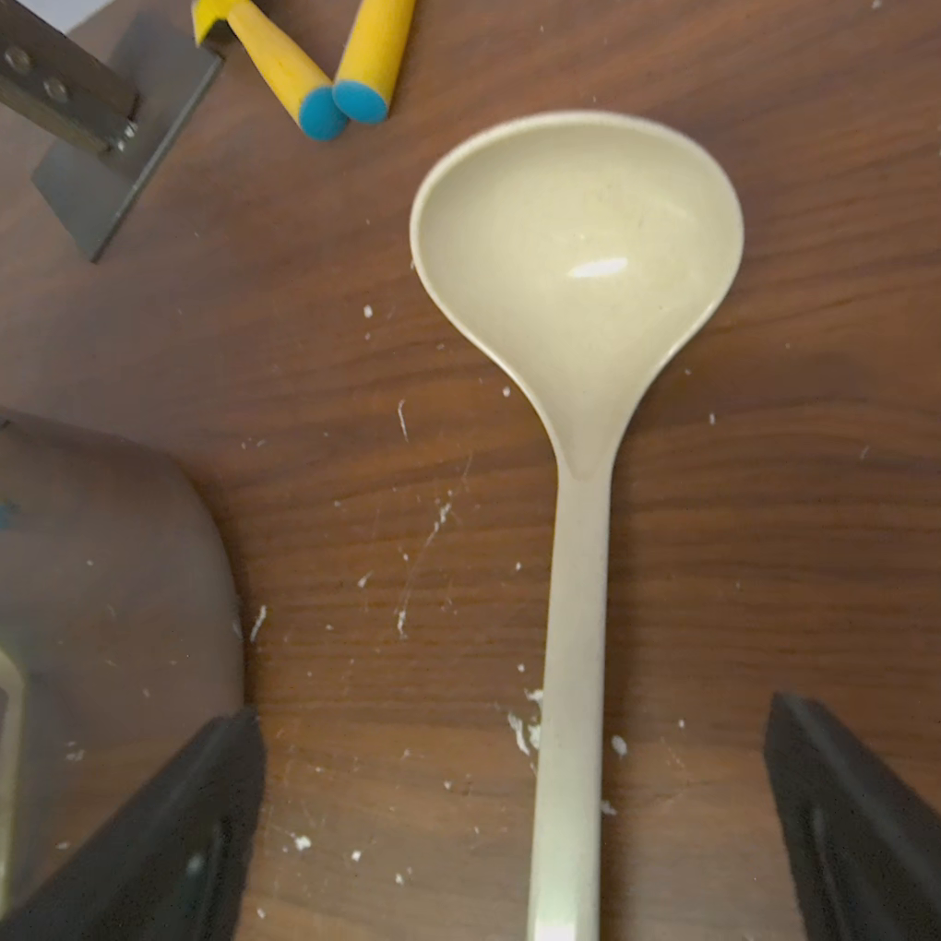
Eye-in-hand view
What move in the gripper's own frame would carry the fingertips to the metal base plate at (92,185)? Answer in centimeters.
26.6 cm left, 1.7 cm up, 36.2 cm forward
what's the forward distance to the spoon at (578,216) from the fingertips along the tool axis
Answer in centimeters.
12.3 cm
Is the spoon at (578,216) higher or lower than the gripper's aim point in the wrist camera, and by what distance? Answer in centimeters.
4.9 cm up
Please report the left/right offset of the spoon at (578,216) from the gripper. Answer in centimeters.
2.6 cm right
